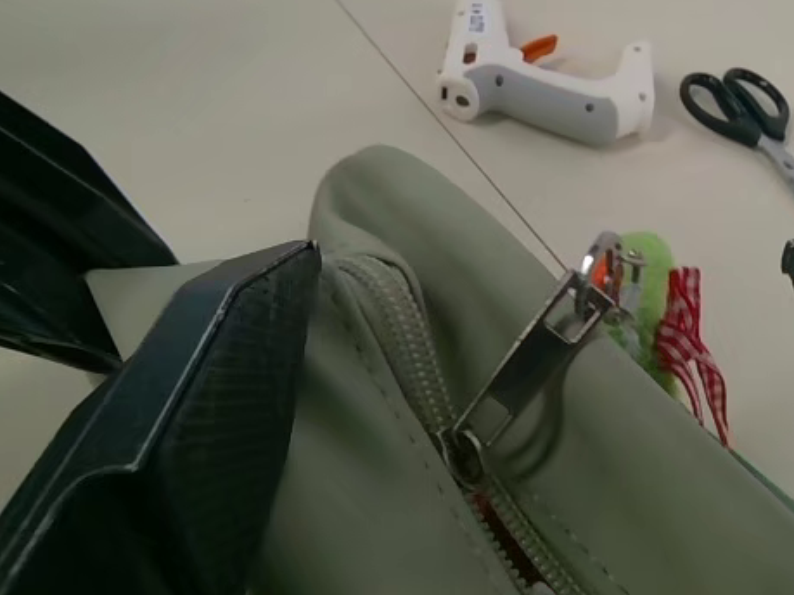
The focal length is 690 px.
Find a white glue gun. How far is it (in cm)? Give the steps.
Position in the image: (488, 76)
Edges: (447, 50), (652, 98)
Apparent span = sqrt((652 - 447)**2 + (98 - 50)**2) = 211 px
Real span ~ 12.4 cm
Depth = focal length * real span / apparent span = 690 * 12.4 / 211 = 40.5 cm
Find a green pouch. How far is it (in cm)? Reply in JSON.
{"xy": [647, 531], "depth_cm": 9.1}
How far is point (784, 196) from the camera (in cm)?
37.4
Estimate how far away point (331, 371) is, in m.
0.104
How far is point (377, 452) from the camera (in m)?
0.098
